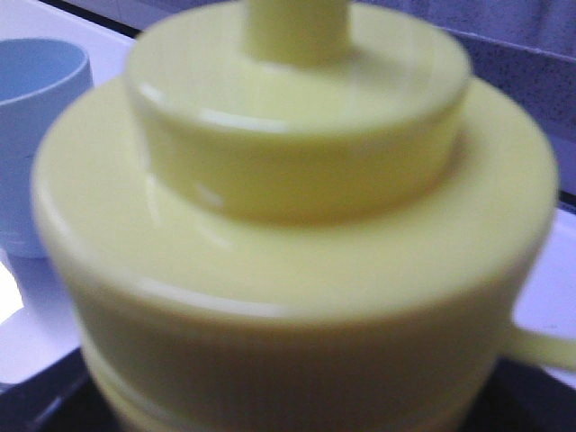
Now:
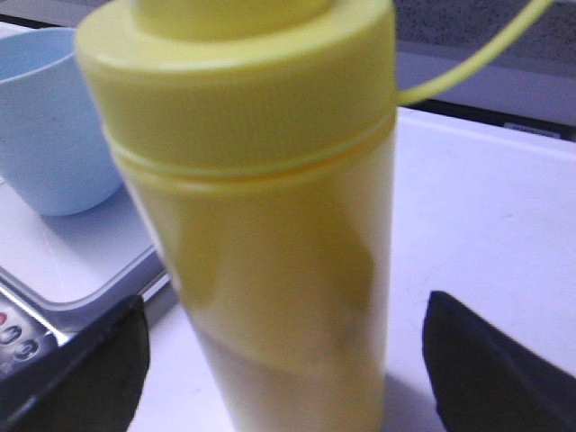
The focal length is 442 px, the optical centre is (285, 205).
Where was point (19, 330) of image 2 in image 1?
out of view
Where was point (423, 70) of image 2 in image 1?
hidden
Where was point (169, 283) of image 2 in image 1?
hidden
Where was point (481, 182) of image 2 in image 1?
hidden
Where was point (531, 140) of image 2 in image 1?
out of view
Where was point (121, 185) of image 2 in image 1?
hidden
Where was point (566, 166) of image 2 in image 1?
out of view
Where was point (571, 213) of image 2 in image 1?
out of view
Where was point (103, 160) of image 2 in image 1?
hidden
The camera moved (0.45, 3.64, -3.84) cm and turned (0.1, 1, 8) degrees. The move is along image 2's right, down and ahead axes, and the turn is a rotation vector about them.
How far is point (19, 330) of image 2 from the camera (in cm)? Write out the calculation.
Match in image 1: out of view, so can't triangulate
Estimated depth ≈ 21.3 cm
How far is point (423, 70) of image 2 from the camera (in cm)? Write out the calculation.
Match in image 1: hidden, so can't triangulate
Estimated depth ≈ 36.5 cm
